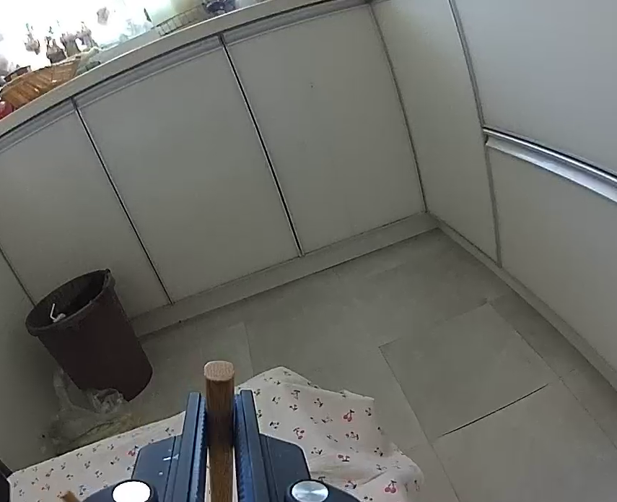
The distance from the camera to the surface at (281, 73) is 1.068 m.
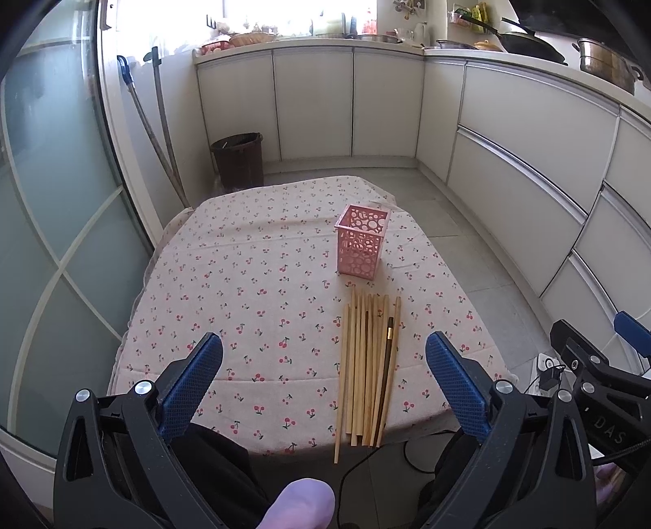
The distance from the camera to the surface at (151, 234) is 0.514 m.
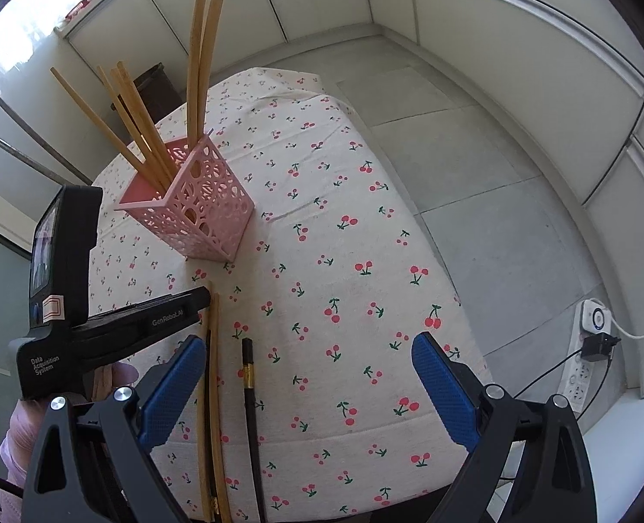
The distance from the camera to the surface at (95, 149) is 0.656 m.
